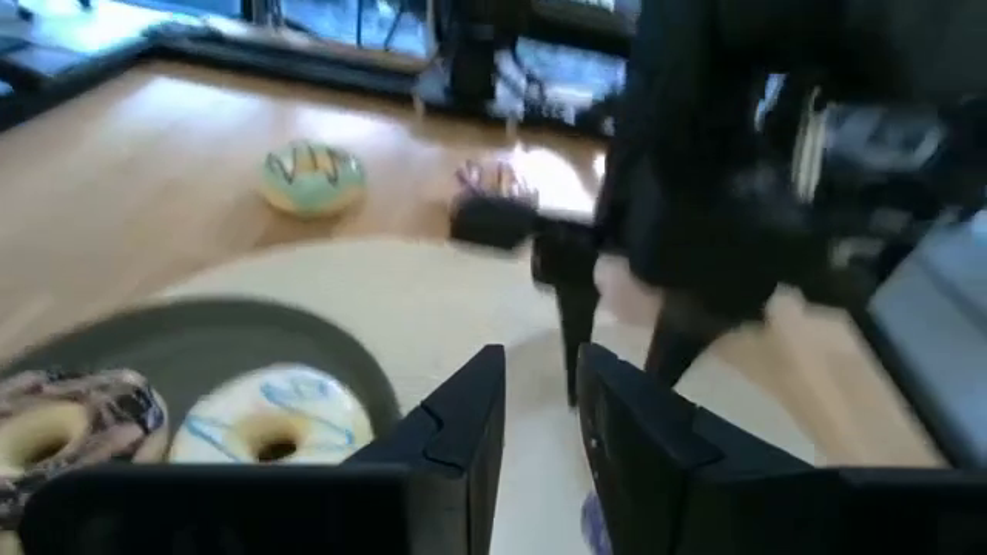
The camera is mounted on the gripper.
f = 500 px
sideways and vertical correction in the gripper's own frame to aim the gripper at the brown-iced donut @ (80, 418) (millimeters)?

left: 189 mm, down: 71 mm

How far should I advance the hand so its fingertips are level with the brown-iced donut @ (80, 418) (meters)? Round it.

approximately 0.08 m

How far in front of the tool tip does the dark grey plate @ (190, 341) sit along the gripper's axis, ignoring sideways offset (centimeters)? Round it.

approximately 15 cm

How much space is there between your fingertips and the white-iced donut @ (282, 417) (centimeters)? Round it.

approximately 17 cm

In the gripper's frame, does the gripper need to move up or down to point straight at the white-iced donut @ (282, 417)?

down

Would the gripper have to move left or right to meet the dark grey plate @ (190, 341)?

left

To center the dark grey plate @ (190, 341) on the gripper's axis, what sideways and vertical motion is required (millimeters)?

left: 181 mm, down: 69 mm

